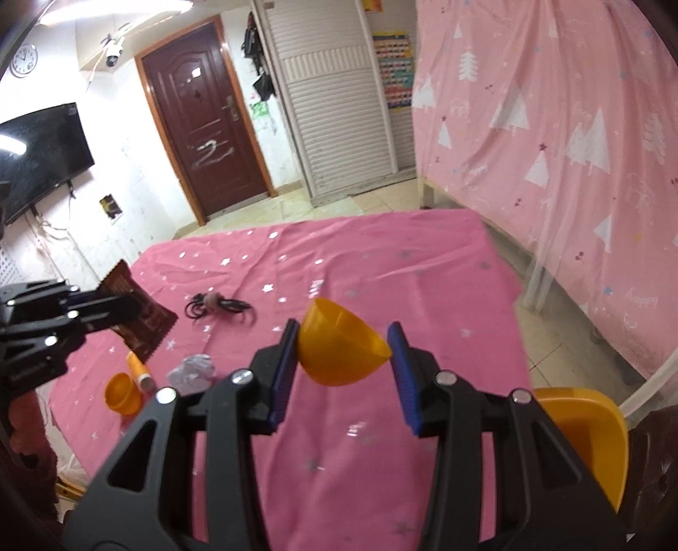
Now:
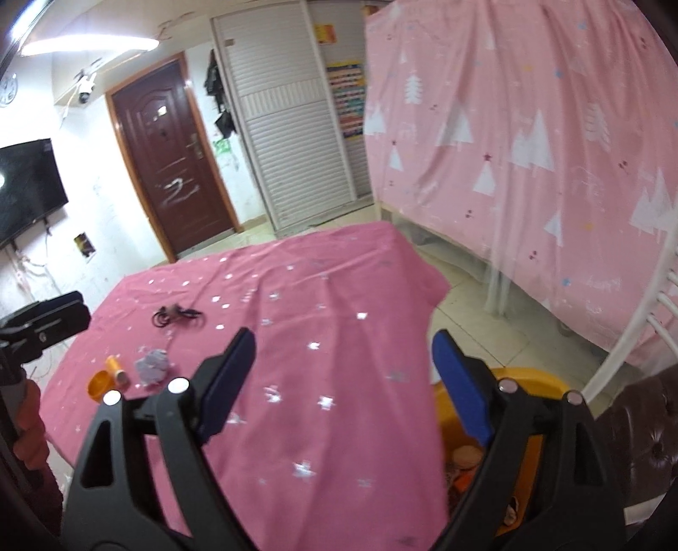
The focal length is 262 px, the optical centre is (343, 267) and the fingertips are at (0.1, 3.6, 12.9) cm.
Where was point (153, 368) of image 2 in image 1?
[196, 379]
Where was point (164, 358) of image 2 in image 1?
[209, 365]
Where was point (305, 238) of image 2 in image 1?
[379, 219]
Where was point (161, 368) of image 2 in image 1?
[206, 377]
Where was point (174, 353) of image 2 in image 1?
[217, 358]
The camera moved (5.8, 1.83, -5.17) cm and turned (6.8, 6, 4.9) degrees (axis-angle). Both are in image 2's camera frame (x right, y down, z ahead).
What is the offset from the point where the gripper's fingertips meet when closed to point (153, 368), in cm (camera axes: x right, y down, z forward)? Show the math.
Same point in image 1: (196, 379)
Lens distortion: large, but it mostly cancels out here
Corrected for the turn = (196, 379) rotated by (-6.8, -6, -4.9) degrees = (159, 443)
Disparity in y = 443 - 368 = 75 px
Pixels from centre = 443 - 267 = 176 px
Depth = (focal length * move down - pixels from centre * move ahead) / disparity = (262 * 1.83 - 176 * (-5.17)) / 75 = (479.46 - (-909.92)) / 75 = 1389.38 / 75 = 18.5 cm
Right of the camera ≈ -18.1 cm
Down from the camera ≈ 9.6 cm
From the fingertips = (right, down, depth) - fingertips = (-18.1, 9.6, 18.5) - (0.1, 3.6, 12.9) = (-18.2, 6.0, 5.6) cm
Between the fingers? no
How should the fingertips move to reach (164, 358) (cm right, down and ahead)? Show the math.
Same point in image 1: (209, 365)
Lens distortion: large, but it mostly cancels out here
Corrected for the turn = (209, 365) rotated by (-6.8, -6, -4.9) degrees = (175, 424)
Disparity in y = 424 - 358 = 66 px
Pixels from centre = 424 - 267 = 157 px
Depth = (focal length * move down - pixels from centre * move ahead) / disparity = (262 * 1.83 - 157 * (-5.17)) / 66 = (479.46 - (-811.69)) / 66 = 1291.15 / 66 = 19.6 cm
Right of the camera ≈ -17.3 cm
Down from the camera ≈ 8.7 cm
From the fingertips = (right, down, depth) - fingertips = (-17.3, 8.7, 19.6) - (0.1, 3.6, 12.9) = (-17.4, 5.1, 6.7) cm
Between the fingers? no
